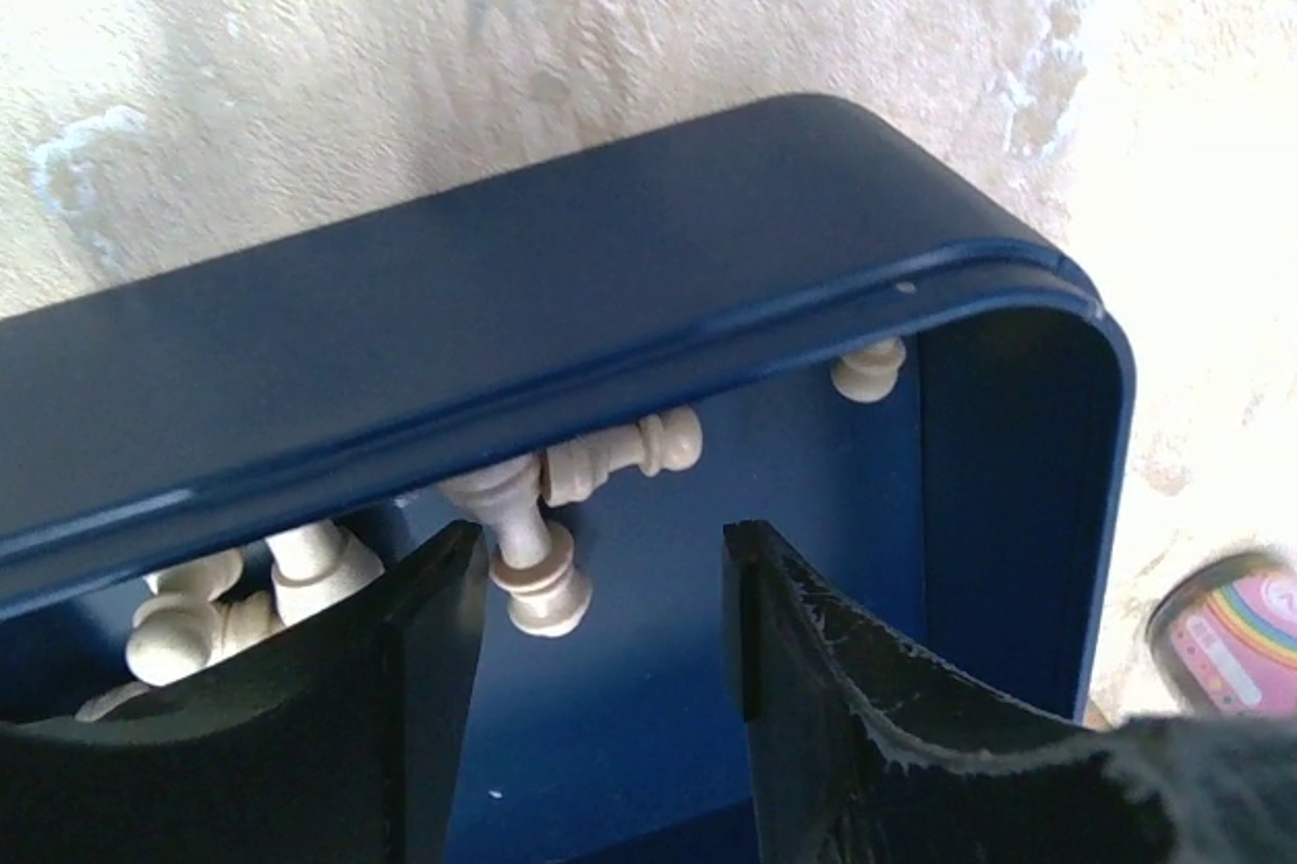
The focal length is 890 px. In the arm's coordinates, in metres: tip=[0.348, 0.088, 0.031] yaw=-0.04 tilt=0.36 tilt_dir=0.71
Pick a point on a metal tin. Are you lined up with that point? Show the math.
Metal tin: pixel (1260, 651)
Spot straight below the gripper: (593, 478)
Error right in the image: about 0.156 m
Error up in the image: about -0.067 m
Image right, in the arm's axes = (cos(yaw), sin(yaw)) = (cos(-0.04), sin(-0.04)) = (0.999, -0.040)
Image up, in the arm's axes = (-sin(yaw), cos(yaw)) = (0.040, 0.999)
Move = error right * image right + error up * image up = 0.156 * (0.999, -0.040) + (-0.067) * (0.040, 0.999) = (0.153, -0.073) m
New position = tip + move = (0.348, 0.088) + (0.153, -0.073) = (0.501, 0.015) m
Length of the move = sqrt(0.153^2 + (-0.073)^2) = 0.170 m
Lined up (within 0.02 m)? 0.170 >= 0.02, so no
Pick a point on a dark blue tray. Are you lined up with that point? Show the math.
Dark blue tray: pixel (231, 400)
Spot straight below the gripper: (593, 478)
Error right in the image: about -0.046 m
Error up in the image: about 0.049 m
Image right, in the arm's axes = (cos(yaw), sin(yaw)) = (cos(-0.04), sin(-0.04)) = (0.999, -0.040)
Image up, in the arm's axes = (-sin(yaw), cos(yaw)) = (0.040, 0.999)
Move = error right * image right + error up * image up = -0.046 * (0.999, -0.040) + 0.049 * (0.040, 0.999) = (-0.044, 0.051) m
New position = tip + move = (0.348, 0.088) + (-0.044, 0.051) = (0.304, 0.139) m
Length of the move = sqrt((-0.044)^2 + 0.051^2) = 0.067 m
Lined up (within 0.02 m)? 0.067 >= 0.02, so no
